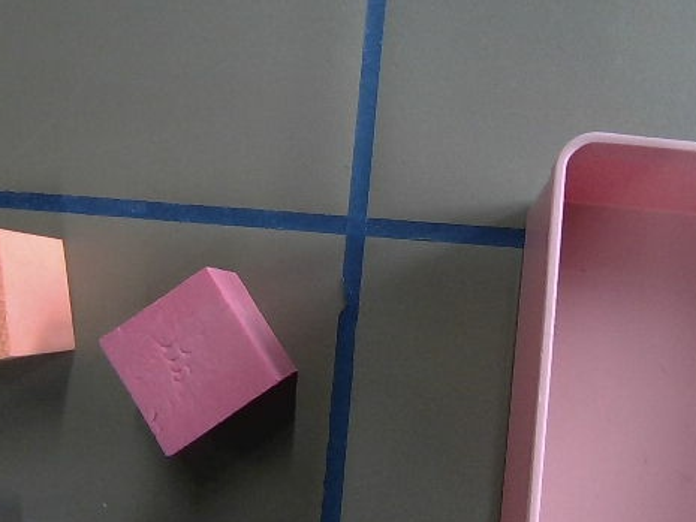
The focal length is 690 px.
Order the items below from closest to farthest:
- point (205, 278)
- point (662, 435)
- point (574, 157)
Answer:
point (574, 157) < point (205, 278) < point (662, 435)

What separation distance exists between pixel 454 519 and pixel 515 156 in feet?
0.62

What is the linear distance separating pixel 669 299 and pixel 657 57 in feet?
0.41

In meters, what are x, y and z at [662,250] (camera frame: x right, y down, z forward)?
(0.158, -0.005, 0.350)

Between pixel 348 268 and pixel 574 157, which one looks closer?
pixel 574 157

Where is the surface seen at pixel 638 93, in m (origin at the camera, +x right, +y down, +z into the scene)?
(0.150, -0.087, 0.357)

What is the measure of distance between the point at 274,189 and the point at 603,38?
19.0 centimetres

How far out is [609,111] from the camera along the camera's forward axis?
358 mm

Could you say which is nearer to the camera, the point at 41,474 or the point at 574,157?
the point at 574,157

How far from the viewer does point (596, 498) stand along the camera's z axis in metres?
0.35

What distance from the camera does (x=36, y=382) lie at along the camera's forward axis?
372mm

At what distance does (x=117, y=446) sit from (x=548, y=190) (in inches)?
10.01

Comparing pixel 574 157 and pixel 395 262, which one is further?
pixel 395 262

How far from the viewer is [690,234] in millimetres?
350

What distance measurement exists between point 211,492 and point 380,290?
137 mm

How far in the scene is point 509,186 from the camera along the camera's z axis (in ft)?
1.18

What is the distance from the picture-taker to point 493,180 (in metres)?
0.36

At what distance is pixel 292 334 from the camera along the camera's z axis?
364 mm

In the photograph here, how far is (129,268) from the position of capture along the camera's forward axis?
0.37 metres

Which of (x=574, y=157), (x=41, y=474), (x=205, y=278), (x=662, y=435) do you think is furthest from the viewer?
(x=41, y=474)

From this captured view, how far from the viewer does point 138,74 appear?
1.236 ft

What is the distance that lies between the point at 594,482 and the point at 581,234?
123 millimetres

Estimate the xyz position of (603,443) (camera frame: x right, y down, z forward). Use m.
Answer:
(0.126, 0.090, 0.347)
